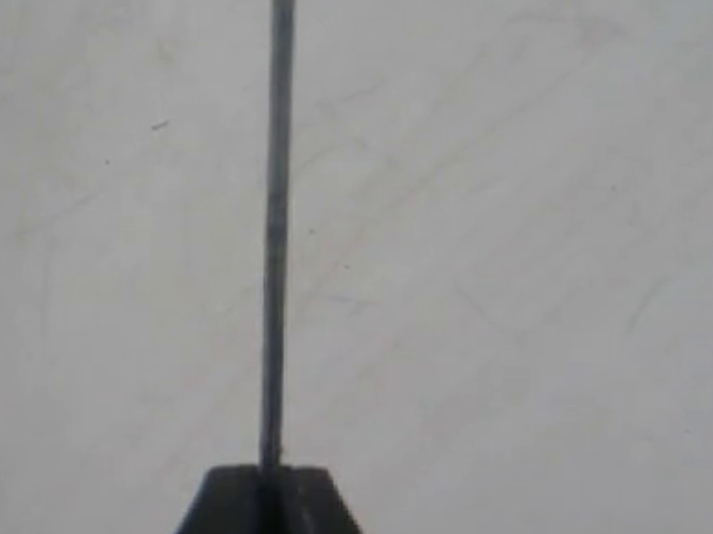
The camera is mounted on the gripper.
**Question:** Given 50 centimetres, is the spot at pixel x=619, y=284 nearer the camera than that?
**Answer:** Yes.

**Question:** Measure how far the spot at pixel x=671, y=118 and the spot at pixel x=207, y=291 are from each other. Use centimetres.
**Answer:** 11.1 centimetres.

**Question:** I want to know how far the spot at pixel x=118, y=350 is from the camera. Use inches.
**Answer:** 9.1 inches.

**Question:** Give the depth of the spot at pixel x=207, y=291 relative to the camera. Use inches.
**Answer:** 8.8 inches.

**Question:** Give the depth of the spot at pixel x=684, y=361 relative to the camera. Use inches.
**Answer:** 8.2 inches.

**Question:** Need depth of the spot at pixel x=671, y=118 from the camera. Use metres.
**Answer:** 0.198 metres.

